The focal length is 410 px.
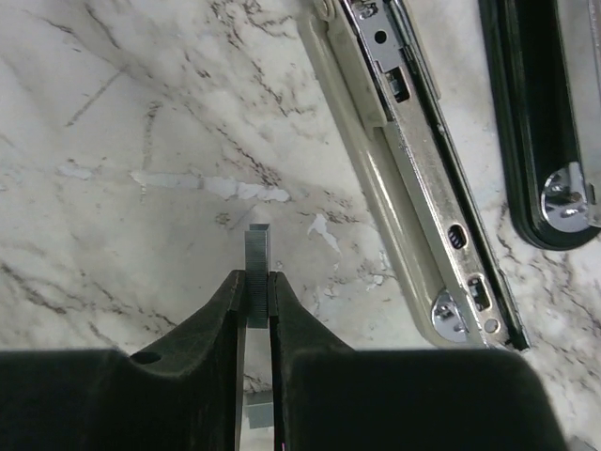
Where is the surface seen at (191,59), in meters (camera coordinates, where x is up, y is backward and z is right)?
(0.060, -0.146, -0.040)

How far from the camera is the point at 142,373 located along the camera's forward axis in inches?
1.59

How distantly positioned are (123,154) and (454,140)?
5.08 inches

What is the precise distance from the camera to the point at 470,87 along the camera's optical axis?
0.532 ft

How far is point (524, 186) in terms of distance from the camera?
166 millimetres

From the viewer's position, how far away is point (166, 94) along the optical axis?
14.7cm

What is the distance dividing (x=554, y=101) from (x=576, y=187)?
0.04 metres

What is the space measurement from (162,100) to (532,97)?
0.448ft

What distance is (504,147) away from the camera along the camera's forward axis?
0.17 meters

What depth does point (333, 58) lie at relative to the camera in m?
0.14

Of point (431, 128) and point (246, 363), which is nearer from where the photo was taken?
point (431, 128)

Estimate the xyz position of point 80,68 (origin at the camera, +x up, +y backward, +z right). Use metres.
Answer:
(0.057, -0.141, -0.079)

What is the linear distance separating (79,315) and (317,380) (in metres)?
0.16

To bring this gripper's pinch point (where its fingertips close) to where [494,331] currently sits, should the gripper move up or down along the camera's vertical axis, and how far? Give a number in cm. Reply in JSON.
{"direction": "down", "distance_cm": 1.9}

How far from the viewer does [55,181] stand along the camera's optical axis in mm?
148

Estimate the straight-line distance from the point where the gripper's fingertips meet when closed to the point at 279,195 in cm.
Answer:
3.4

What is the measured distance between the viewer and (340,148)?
160mm

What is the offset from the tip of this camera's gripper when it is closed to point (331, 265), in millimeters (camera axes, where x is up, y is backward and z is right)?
(3, -21, 28)

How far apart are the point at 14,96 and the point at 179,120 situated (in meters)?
0.06

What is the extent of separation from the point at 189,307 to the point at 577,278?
170 millimetres

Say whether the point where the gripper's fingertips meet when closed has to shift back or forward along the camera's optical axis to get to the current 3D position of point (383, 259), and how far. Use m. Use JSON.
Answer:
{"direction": "forward", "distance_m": 0.024}

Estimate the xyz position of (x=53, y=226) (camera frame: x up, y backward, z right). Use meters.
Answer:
(-0.001, -0.151, -0.095)

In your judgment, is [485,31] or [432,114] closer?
[432,114]

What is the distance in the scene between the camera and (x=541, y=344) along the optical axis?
19.2cm
